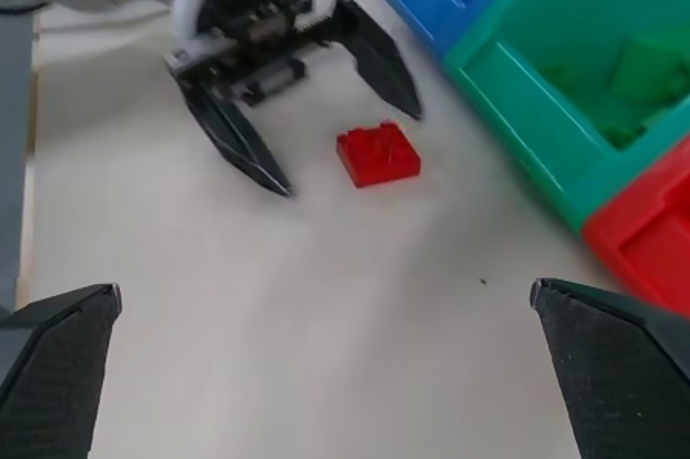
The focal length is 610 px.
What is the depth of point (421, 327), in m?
0.237
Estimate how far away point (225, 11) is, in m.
0.273
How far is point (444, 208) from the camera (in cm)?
27.7
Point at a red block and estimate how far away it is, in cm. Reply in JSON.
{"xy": [378, 154], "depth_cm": 28.7}
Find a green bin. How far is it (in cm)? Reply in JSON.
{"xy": [618, 39], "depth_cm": 30.0}
